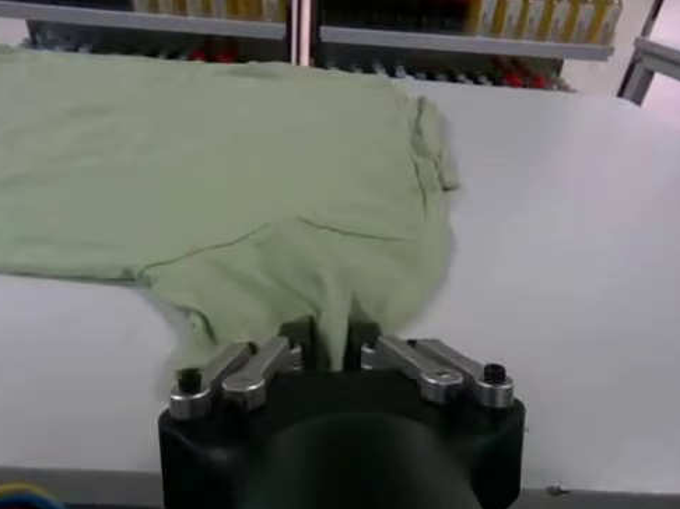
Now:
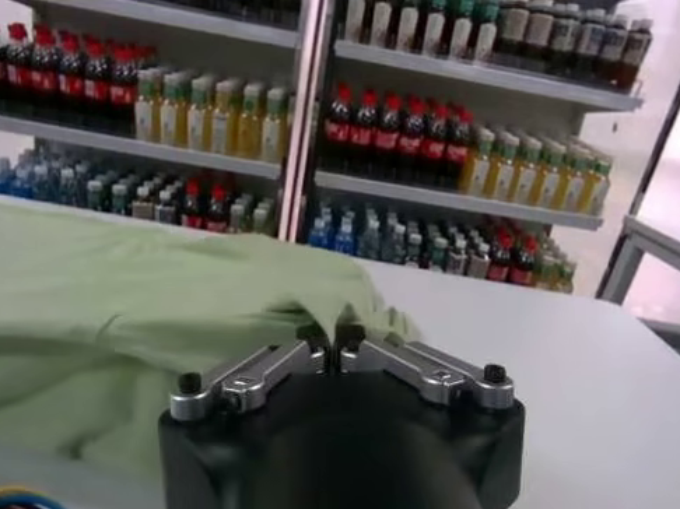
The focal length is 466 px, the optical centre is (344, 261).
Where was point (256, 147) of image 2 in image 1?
[257, 7]
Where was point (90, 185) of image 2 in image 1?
hidden
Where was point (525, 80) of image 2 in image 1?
out of view
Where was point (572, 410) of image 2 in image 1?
[571, 162]
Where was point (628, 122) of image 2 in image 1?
out of view
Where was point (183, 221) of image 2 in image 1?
hidden
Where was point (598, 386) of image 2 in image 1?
[594, 149]
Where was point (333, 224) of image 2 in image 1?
hidden
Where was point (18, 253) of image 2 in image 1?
[91, 89]
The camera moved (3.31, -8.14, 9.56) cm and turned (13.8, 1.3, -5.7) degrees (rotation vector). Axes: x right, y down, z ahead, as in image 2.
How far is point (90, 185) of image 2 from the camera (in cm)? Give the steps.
In image 1: hidden, so can't triangulate
Depth ≈ 137.6 cm
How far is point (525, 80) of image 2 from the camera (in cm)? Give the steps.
In image 1: out of view, so can't triangulate
Depth ≈ 128.5 cm
